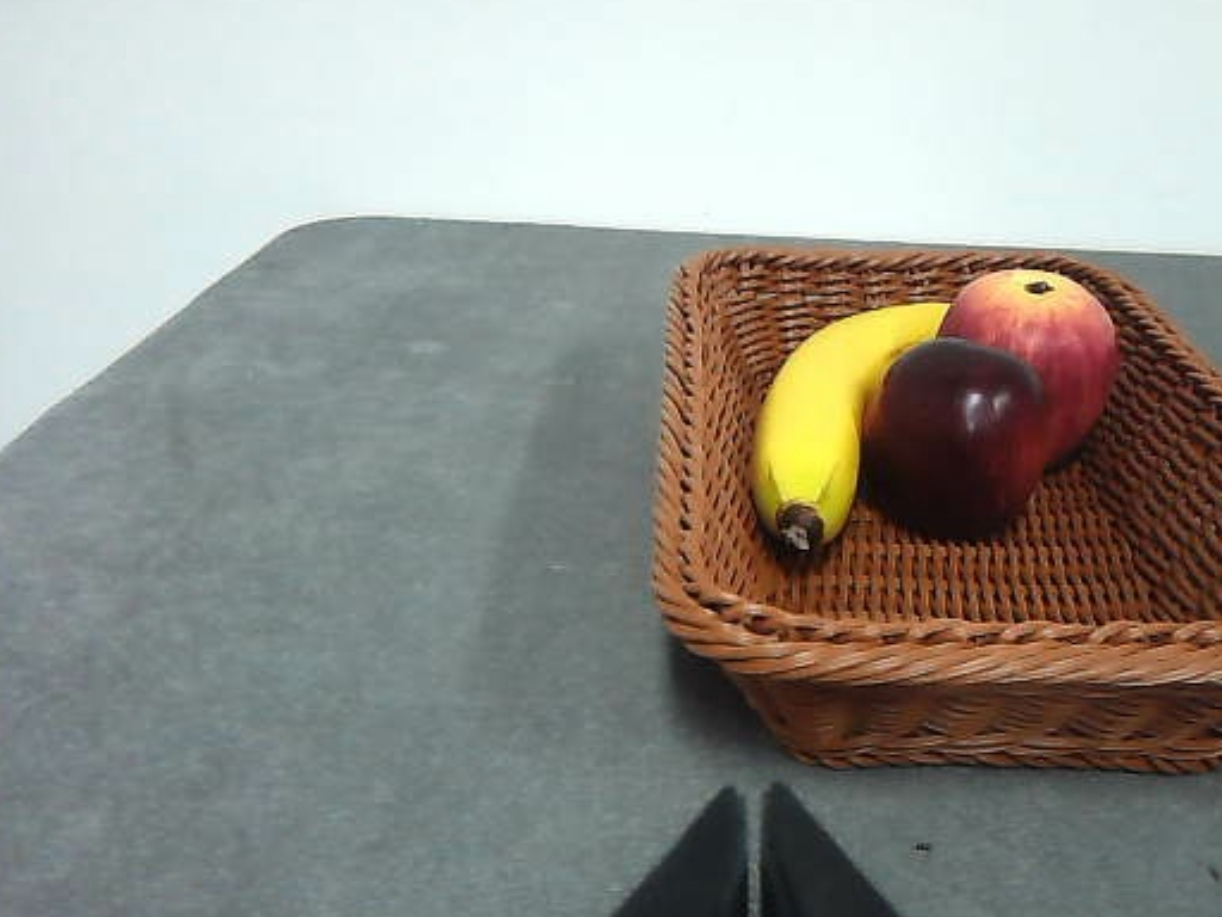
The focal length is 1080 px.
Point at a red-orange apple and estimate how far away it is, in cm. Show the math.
Location: (1037, 316)
Edges: (985, 275), (1098, 411)
Span in pixels = √((1098 - 985)² + (411 - 275)²) = 177 px
Actual span ≈ 6.7 cm
Distance from the camera = focal length × actual span / span in pixels = 1080 × 6.7 / 177 = 40.9 cm
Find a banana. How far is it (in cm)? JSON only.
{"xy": [829, 376], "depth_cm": 39.7}
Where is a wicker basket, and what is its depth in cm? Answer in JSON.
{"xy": [1185, 586], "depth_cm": 35.0}
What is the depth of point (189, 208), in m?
0.698
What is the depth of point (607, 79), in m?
0.669
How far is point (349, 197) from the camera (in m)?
0.701
